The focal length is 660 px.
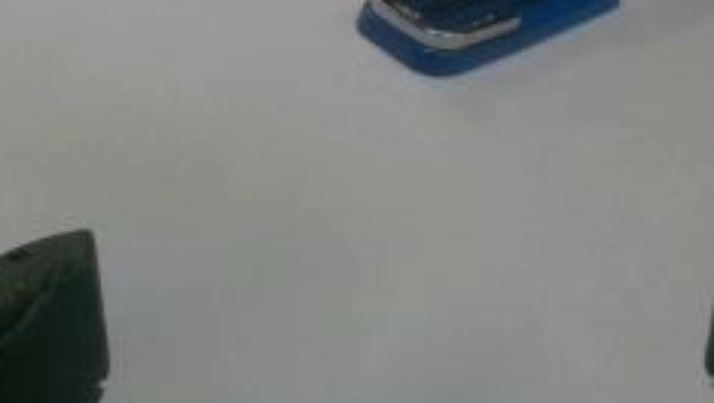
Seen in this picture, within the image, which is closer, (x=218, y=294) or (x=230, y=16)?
(x=218, y=294)

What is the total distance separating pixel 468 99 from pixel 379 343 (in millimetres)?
122

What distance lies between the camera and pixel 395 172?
8.76 inches

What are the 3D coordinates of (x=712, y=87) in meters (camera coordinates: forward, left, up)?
(0.285, -0.151, 0.049)

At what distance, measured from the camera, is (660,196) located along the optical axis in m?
0.227

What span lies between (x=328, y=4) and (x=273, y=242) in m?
0.153

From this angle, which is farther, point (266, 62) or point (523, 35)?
point (523, 35)

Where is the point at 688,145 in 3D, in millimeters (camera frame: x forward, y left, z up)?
(251, -123, 21)

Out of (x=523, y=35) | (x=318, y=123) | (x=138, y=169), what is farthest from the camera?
(x=523, y=35)

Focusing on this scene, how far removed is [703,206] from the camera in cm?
22.6

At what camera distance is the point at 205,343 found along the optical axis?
0.546ft

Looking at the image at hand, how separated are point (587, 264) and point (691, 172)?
70 mm

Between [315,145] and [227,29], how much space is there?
0.282ft

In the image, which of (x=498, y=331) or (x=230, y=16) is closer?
(x=498, y=331)

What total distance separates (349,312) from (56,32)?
18.1 centimetres

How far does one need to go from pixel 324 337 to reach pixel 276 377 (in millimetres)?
17

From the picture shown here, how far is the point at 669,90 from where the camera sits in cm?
27.9

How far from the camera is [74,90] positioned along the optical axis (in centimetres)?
24.0

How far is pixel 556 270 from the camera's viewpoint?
197 mm

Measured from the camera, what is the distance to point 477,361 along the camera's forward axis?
0.559ft

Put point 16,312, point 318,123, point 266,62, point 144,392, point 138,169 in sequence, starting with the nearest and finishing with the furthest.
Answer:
point 16,312
point 144,392
point 138,169
point 318,123
point 266,62

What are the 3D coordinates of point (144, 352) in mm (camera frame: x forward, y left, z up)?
(163, 53, -38)

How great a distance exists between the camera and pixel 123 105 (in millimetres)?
236
